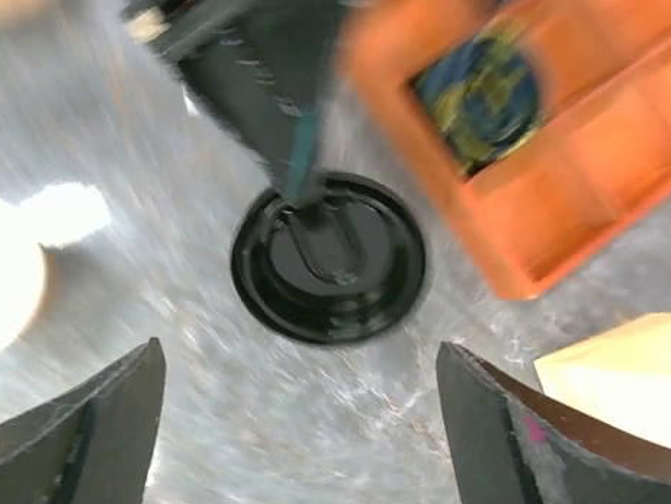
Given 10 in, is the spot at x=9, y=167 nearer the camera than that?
No

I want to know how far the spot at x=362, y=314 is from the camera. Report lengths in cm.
40.2 cm

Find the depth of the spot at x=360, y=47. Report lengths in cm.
38.6 cm

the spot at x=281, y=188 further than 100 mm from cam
Yes

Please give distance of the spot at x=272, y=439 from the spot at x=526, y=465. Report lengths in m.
0.321 m

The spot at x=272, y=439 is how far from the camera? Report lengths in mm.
388 mm

